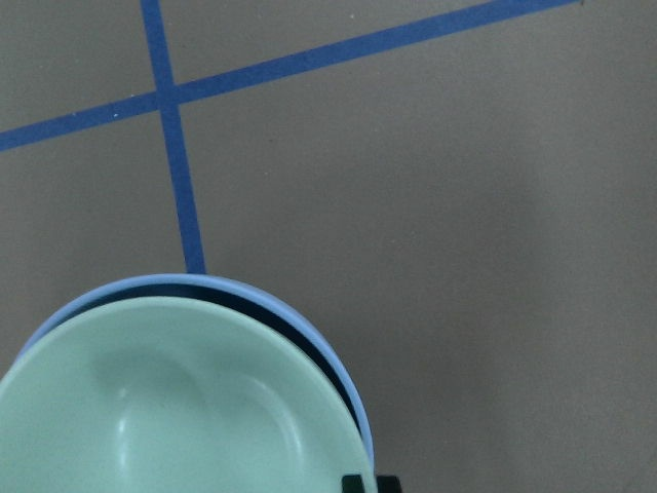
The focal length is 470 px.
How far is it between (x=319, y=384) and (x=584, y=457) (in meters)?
0.126

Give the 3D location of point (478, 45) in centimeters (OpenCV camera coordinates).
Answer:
(6.9, -9.1, 21.7)

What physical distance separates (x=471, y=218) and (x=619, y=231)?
63mm

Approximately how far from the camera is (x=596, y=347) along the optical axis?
20.5 centimetres

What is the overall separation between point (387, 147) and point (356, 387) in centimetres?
11.2

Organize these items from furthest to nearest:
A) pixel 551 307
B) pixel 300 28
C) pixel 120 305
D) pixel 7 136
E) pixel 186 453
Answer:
pixel 7 136
pixel 300 28
pixel 551 307
pixel 186 453
pixel 120 305

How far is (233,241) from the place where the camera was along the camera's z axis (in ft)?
0.755

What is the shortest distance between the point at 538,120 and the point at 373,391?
144 mm

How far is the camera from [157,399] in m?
0.187

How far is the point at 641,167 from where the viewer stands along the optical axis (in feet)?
0.673

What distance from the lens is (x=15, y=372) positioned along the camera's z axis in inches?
6.44

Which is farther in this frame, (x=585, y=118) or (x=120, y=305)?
(x=585, y=118)

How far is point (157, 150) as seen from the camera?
0.780ft

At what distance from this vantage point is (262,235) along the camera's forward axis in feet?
0.749

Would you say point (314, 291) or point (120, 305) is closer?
point (120, 305)

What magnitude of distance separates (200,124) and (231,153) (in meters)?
0.022

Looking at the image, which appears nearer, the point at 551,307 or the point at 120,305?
the point at 120,305

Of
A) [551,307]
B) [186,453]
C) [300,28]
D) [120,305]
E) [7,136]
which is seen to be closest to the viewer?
[120,305]

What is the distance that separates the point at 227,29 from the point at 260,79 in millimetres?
31

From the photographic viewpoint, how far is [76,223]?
24.3cm

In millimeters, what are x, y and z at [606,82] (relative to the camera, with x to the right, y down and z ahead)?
(122, -72, 208)

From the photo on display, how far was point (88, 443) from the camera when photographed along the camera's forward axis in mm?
182

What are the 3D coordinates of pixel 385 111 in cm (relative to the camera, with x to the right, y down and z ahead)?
(2.7, -6.2, 22.2)
